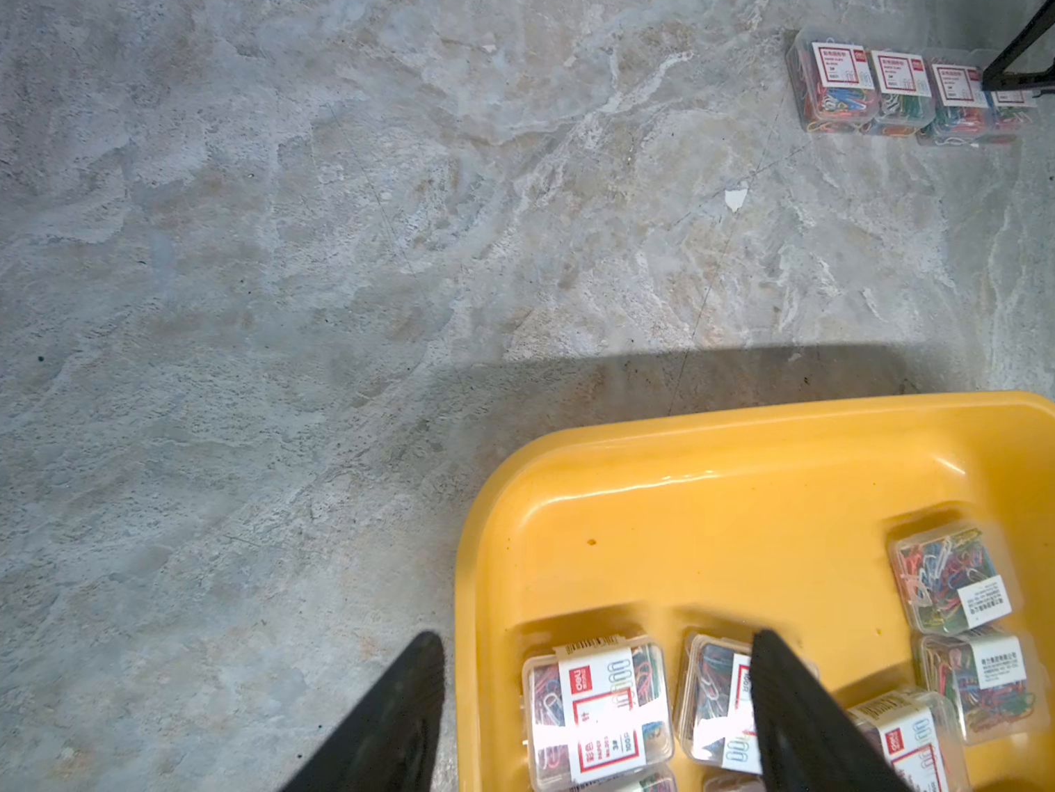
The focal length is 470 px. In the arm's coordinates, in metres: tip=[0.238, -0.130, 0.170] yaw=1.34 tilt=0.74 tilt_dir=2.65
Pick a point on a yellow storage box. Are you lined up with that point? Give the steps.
Yellow storage box: at (768, 507)
Where the gripper would land if lowered straight down: (527, 561)
Gap right in the picture ≈ 0.143 m
Gap up in the picture ≈ 0.025 m
Picture right, in the arm's axes = (cos(yaw), sin(yaw)) = (cos(1.34), sin(1.34)) = (0.229, 0.973)
Picture up, in the arm's axes = (-sin(yaw), cos(yaw)) = (-0.973, 0.229)
Move = gap right * picture right + gap up * picture up = 0.143 * (0.229, 0.973) + 0.025 * (-0.973, 0.229) = (0.008, 0.145) m
New position = tip + move = (0.238, -0.130) + (0.008, 0.145) = (0.246, 0.015) m
Length of the move = sqrt(0.008^2 + 0.145^2) = 0.145 m
Lined up (within 0.02 m)? 0.145 >= 0.02, so no
